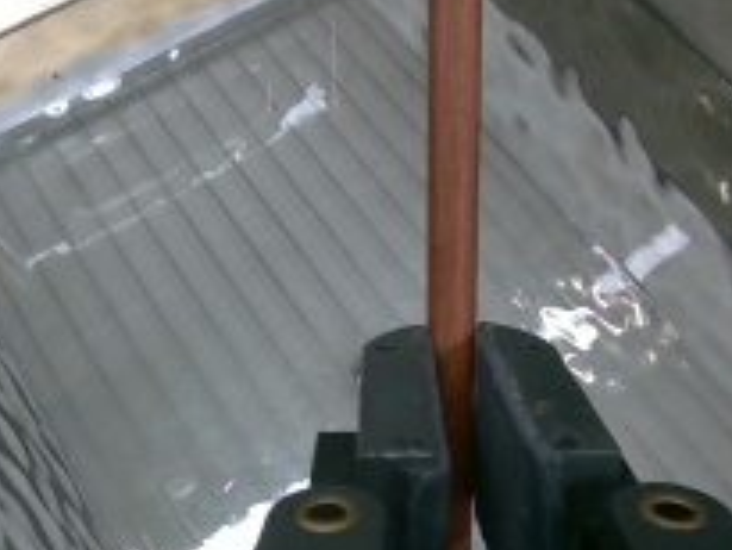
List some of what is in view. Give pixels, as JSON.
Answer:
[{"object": "chopstick", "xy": [455, 137]}]

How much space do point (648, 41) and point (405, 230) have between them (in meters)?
0.082

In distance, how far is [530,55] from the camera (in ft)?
0.658

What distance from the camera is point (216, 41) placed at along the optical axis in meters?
0.254

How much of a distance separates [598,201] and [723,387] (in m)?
0.058

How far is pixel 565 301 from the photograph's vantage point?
0.680 ft

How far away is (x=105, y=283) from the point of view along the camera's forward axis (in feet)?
0.700

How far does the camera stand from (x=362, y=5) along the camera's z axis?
0.845 feet

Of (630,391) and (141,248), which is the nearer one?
(630,391)

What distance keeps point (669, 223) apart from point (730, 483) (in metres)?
0.065

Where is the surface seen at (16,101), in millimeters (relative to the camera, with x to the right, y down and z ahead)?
(-103, -50, 235)

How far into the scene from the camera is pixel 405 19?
0.808 ft

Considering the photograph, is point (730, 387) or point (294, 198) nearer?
point (730, 387)

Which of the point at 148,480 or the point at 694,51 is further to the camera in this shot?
the point at 148,480

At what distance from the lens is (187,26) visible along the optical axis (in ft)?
0.832

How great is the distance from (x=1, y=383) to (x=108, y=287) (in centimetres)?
4.1

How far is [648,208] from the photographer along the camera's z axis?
0.615ft

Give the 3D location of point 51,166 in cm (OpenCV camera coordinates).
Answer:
(-9.2, -3.1, 23.3)
